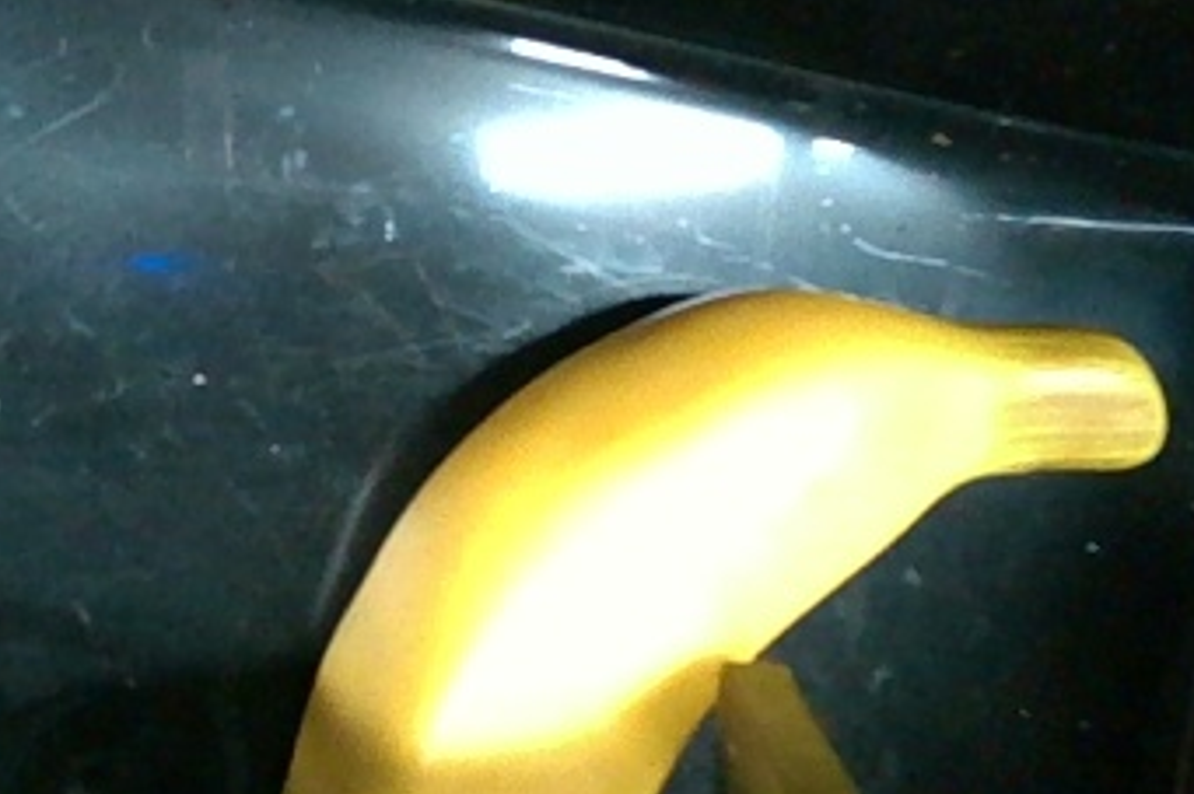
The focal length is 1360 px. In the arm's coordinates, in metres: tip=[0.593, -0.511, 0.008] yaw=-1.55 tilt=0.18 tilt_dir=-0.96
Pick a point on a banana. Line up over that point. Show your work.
Banana: pixel (677, 494)
Where the gripper would land: (318, 744)
Error right in the image ≈ 0.036 m
Error up in the image ≈ 0.034 m
Image right, in the arm's axes = (cos(yaw), sin(yaw)) = (cos(-1.55), sin(-1.55)) = (0.021, -1.000)
Image up, in the arm's axes = (-sin(yaw), cos(yaw)) = (1.000, 0.021)
Move = error right × image right + error up × image up = 0.036 × (0.021, -1.000) + 0.034 × (1.000, 0.021) = (0.035, -0.035) m
Goal = tip + move = (0.593, -0.511) + (0.035, -0.035) = (0.628, -0.546) m
Length of the move = √(0.035² + (-0.035)²) = 0.049 m
Lined up already (within 0.02 m)? 0.049 ≥ 0.02, so no
